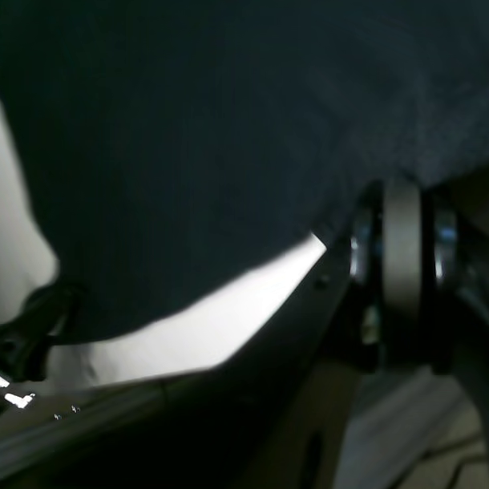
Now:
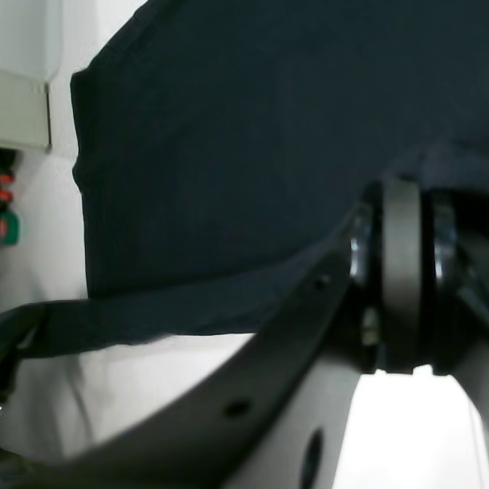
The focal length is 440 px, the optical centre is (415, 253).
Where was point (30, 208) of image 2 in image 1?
out of view
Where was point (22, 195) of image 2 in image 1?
out of view
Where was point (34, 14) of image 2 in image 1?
out of view
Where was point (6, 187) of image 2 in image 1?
out of view
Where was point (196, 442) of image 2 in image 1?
on the gripper
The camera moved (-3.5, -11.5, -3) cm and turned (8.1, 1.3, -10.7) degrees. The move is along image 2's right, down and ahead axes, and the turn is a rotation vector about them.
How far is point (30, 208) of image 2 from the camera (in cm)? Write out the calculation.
Same point in image 1: out of view, so can't triangulate
Depth by eye ≈ 69.1 cm
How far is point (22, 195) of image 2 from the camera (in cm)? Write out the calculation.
Same point in image 1: out of view, so can't triangulate
Depth by eye ≈ 71.0 cm
